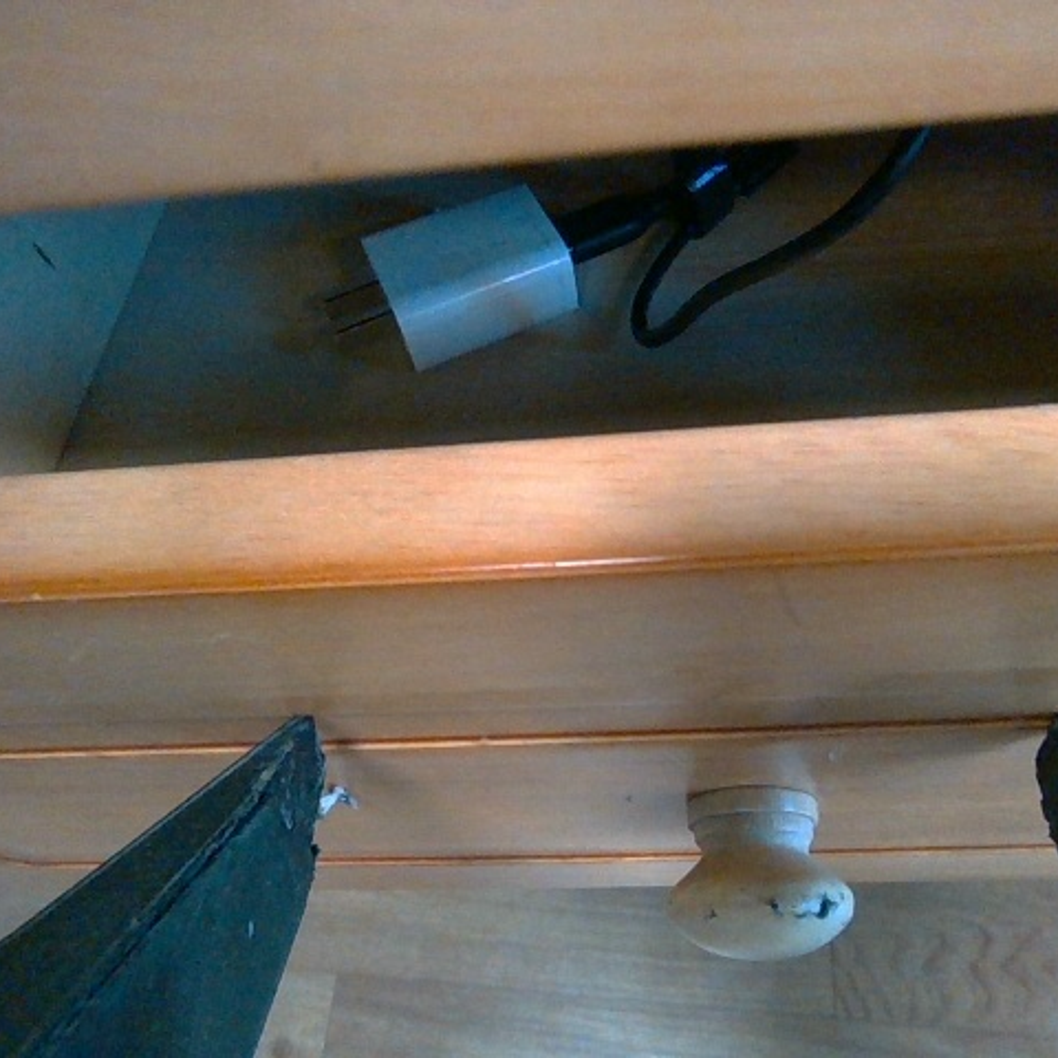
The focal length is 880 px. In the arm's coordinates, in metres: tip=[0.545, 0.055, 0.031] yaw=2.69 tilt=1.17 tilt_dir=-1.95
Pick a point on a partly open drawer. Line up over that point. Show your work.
Partly open drawer: at (591, 554)
Where the gripper would land: (660, 736)
Offset right in the image ≈ -0.002 m
Offset up in the image ≈ -0.001 m
Image right, in the arm's axes = (cos(yaw), sin(yaw)) = (cos(2.69), sin(2.69)) = (-0.900, 0.436)
Image up, in the arm's axes = (-sin(yaw), cos(yaw)) = (-0.436, -0.900)
Move = offset right × image right + offset up × image up = -0.002 × (-0.900, 0.436) + (-0.001) × (-0.436, -0.900) = (0.002, 0.000) m
Target = tip + move = (0.545, 0.055) + (0.002, 0.000) = (0.547, 0.055) m
Length of the move = √(0.002² + 0.000²) = 0.002 m
Lined up before the move (within 0.02 m)? 0.002 < 0.02, so yes
